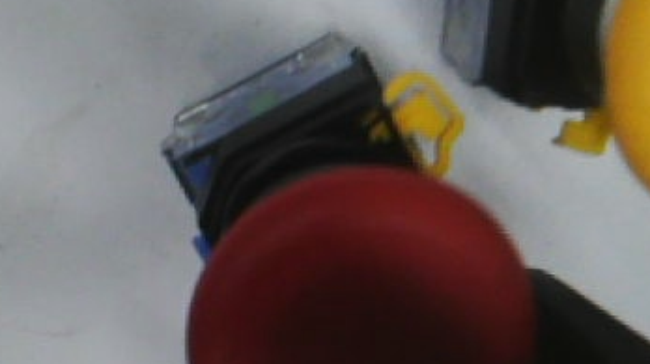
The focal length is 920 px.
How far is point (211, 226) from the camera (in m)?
0.144
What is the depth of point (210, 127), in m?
0.154
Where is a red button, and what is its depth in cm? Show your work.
Position in the image: (361, 316)
Edge pixels: (189, 334), (533, 334)
Apparent size = 533 − 189 = 344 px
Real size ≈ 3.8 cm
Depth = focal length × real size / apparent size = 920 × 3.8 / 344 = 10.2 cm
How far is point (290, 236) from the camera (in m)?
0.101
